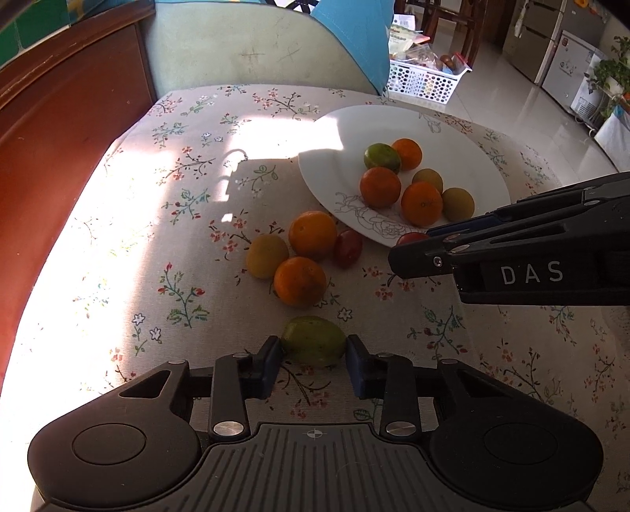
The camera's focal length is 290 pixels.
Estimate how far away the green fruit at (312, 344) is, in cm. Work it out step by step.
Actual size ≈ 2.5 cm
Edge pixels: (308, 364), (319, 317)
Size in the image = √((319 - 308)² + (364 - 317)²) = 48 px
Depth = focal length · actual size / size in the image = 290 · 2.5 / 48 = 15.1 cm
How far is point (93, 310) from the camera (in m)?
0.170
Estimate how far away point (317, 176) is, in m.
0.228
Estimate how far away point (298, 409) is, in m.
0.151
